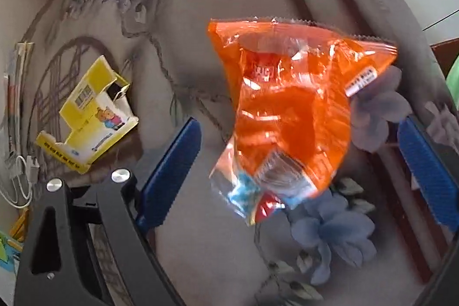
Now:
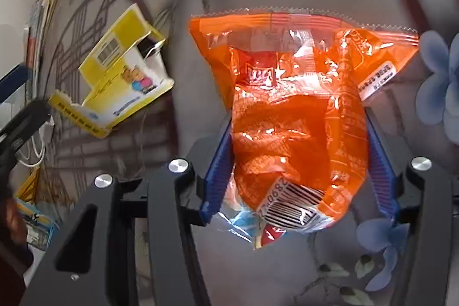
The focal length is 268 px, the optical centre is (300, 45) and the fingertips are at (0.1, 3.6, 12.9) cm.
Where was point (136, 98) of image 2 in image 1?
[109, 134]
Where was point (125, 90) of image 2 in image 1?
[99, 128]
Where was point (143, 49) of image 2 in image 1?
[111, 93]
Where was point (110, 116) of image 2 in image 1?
[89, 152]
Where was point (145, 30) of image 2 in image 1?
[112, 77]
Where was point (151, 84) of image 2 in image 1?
[120, 122]
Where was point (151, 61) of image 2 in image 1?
[119, 102]
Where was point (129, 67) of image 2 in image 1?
[101, 108]
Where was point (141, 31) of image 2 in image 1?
[108, 77]
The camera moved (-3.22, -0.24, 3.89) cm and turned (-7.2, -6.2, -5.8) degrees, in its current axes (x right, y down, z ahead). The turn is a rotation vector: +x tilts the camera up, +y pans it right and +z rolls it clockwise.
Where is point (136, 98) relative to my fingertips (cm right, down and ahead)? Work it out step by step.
Match in image 1: (109, 134)
Lens distortion: too large to triangulate
Depth ≈ 18.5 cm
Right of the camera ≈ -13.3 cm
Down from the camera ≈ 4.3 cm
From the fingertips = (right, down, depth) − fingertips = (-13.3, 4.3, 18.5) − (0.1, 3.6, 12.9) = (-13.4, 0.7, 5.6) cm
Between the fingers? no
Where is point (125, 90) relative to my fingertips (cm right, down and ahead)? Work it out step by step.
Match in image 1: (99, 128)
Lens distortion: too large to triangulate
Depth ≈ 17.8 cm
Right of the camera ≈ -13.9 cm
Down from the camera ≈ 3.6 cm
From the fingertips = (right, down, depth) − fingertips = (-13.9, 3.6, 17.8) − (0.1, 3.6, 12.9) = (-14.0, 0.0, 4.9) cm
Between the fingers? no
